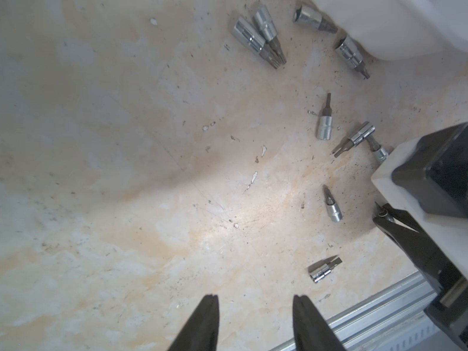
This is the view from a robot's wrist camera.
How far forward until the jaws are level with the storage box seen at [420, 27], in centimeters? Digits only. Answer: 6.1
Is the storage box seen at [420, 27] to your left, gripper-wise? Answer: no
